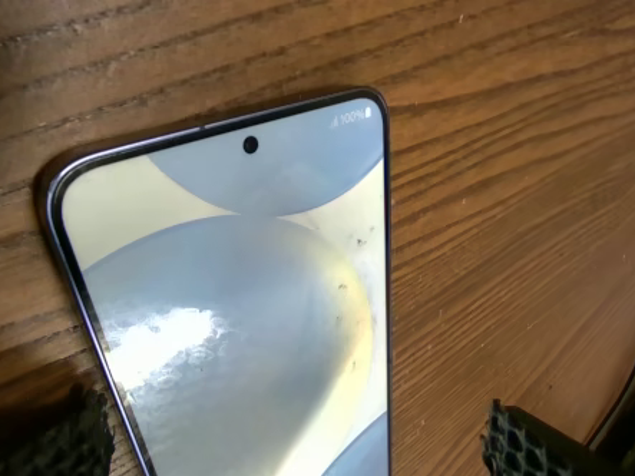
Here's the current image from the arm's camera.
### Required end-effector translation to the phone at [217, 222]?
Head 16mm to the left, 37mm up and 19mm forward.

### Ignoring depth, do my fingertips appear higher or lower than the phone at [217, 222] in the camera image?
In the camera image, the fingertips appear lower than the phone at [217, 222].

